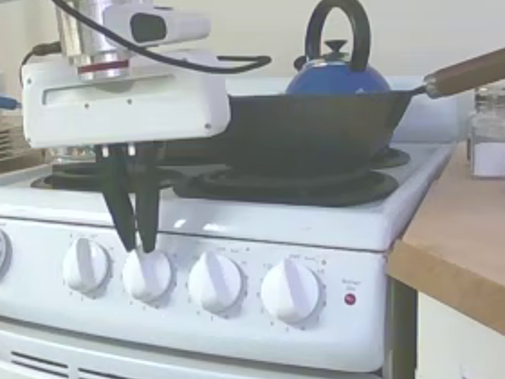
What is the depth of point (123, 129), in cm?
61.5
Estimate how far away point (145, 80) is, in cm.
60.1
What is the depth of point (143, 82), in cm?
60.2
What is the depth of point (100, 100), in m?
0.623
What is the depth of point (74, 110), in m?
0.637
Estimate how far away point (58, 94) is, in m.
0.647
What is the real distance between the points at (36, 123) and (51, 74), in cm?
4.9
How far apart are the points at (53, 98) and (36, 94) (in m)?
0.017
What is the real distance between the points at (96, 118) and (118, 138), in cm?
2.7
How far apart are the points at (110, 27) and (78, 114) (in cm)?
9.4
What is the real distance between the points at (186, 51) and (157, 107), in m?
0.056
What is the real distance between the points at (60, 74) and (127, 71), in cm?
7.1
